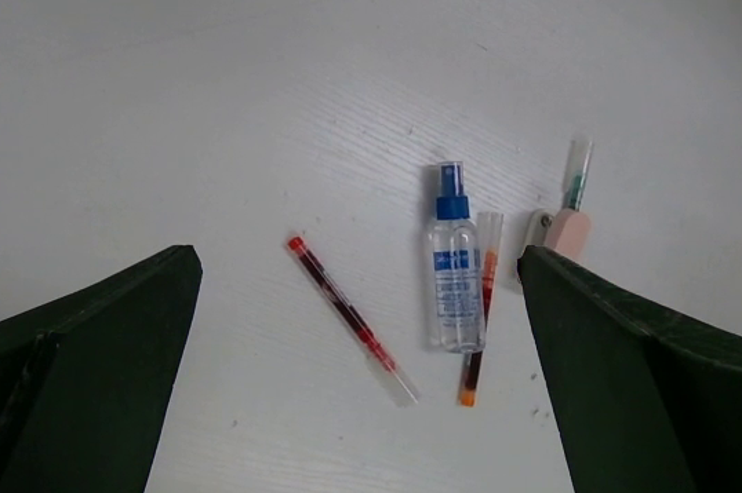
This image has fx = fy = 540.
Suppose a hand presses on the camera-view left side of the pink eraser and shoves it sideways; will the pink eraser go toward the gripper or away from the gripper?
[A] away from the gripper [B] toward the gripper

A

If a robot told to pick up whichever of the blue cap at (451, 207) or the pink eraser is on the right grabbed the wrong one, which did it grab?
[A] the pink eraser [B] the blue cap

B

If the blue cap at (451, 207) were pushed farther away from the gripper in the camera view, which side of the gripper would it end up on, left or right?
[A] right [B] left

A

